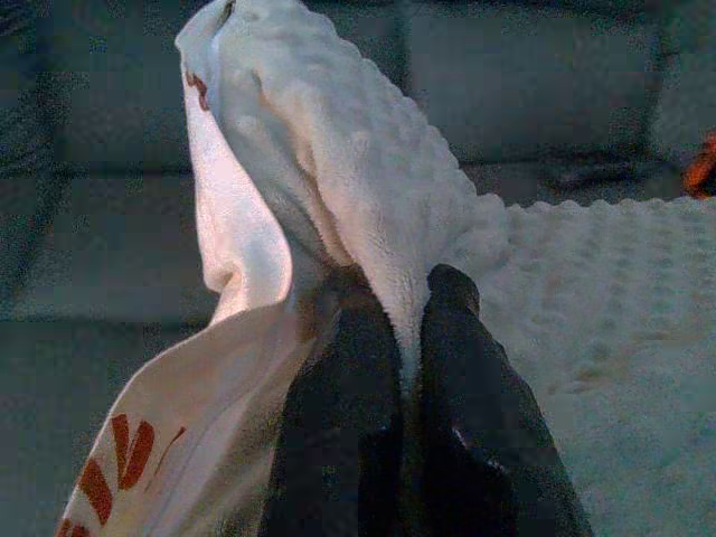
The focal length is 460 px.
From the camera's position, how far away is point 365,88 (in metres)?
0.133

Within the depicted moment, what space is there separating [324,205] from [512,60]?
0.843m

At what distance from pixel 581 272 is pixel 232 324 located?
0.097 metres

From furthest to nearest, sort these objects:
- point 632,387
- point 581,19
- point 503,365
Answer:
point 581,19, point 632,387, point 503,365

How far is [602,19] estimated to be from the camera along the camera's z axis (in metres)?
0.827

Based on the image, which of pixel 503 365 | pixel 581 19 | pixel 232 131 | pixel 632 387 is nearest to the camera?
pixel 503 365

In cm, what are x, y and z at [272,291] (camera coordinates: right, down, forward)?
(-1.8, 0.4, 9.2)

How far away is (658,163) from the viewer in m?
0.847

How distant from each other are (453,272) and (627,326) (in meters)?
0.053

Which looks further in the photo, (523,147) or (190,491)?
(523,147)

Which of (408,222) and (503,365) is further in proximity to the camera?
(408,222)

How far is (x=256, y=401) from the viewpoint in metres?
0.082

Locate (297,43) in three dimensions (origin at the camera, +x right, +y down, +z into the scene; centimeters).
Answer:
(-2.0, -6.8, 13.6)

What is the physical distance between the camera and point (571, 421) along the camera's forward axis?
83 mm

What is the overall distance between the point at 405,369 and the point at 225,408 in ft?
0.111

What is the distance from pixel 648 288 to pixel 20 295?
0.575 m

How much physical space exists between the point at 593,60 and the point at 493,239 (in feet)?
2.978

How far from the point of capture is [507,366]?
0.067m

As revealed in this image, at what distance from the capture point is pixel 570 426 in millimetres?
82

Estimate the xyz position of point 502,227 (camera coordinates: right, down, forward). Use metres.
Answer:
(0.039, -0.012, 0.126)

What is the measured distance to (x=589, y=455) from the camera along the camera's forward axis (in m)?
0.078

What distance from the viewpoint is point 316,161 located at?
100mm

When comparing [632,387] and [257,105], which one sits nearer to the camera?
[632,387]
